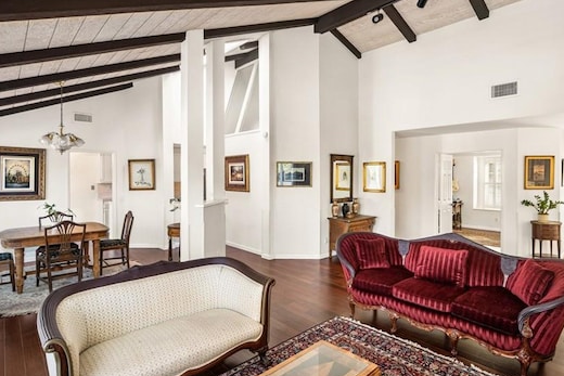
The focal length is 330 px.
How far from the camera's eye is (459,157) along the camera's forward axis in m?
9.75

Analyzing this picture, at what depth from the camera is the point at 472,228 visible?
31.1 ft

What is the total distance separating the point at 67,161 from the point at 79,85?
182cm

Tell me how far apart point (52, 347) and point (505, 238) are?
7113mm

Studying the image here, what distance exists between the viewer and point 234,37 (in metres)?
5.63

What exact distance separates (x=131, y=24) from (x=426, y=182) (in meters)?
6.18

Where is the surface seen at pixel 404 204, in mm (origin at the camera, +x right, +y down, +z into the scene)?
(2815, 372, 7403)

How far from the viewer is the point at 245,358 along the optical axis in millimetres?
2884

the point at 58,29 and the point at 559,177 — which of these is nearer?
the point at 58,29

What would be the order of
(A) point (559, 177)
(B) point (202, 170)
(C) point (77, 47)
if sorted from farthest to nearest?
(A) point (559, 177), (B) point (202, 170), (C) point (77, 47)

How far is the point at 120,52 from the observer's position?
13.6 feet

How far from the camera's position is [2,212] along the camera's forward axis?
5.97 m

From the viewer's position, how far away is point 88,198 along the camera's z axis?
346 inches

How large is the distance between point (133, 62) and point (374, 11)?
3862 mm

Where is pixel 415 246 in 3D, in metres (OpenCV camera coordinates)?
(1.53, 0.67, 3.68)

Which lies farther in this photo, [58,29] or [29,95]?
[29,95]

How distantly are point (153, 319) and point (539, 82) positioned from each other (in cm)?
578

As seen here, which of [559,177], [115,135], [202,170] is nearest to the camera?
[202,170]

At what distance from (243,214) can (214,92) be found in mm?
2973

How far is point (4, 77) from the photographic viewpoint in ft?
12.9

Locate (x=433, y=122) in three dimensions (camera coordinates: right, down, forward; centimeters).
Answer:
(274, -118, 576)

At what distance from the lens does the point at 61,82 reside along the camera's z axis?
4870mm

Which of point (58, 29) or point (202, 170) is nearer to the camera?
point (58, 29)
